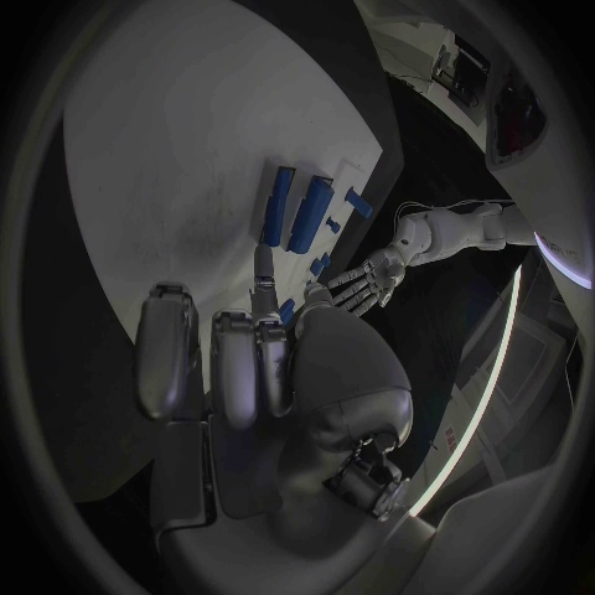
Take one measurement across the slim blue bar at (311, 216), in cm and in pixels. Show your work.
Physical size ≈ 2.4 cm
Opposite edges: (299, 211), (322, 221)
Size in the image = √((322 - 299)² + (221 - 211)²) = 25 px
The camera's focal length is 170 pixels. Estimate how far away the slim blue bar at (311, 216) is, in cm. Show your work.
Distance from the camera = focal length · physical size / size in the image = 170 · 2.4 / 25 = 16.3 cm
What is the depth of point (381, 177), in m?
0.37
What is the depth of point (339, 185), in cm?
20.2
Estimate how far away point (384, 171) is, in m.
0.36
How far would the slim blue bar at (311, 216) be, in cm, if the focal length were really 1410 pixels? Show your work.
Distance from the camera = focal length · physical size / size in the image = 1410 · 2.4 / 25 = 135.4 cm
